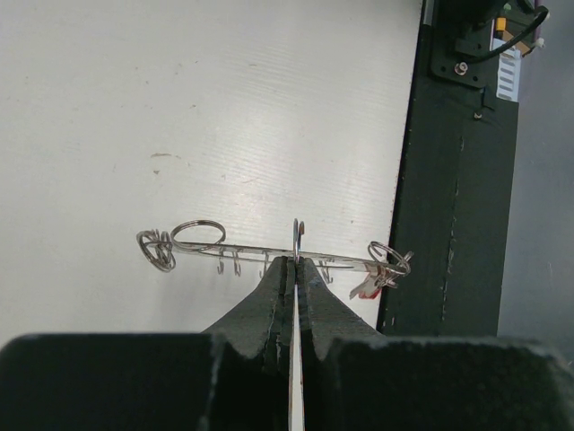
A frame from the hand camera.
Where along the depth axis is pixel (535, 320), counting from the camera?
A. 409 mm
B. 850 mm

A

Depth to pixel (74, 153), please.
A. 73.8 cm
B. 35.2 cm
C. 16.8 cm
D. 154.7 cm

B

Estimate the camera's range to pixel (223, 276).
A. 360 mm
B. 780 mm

A

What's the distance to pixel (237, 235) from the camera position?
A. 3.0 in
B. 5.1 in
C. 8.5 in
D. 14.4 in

D

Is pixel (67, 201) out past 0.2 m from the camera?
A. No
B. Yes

B

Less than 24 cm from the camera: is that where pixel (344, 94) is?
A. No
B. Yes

A

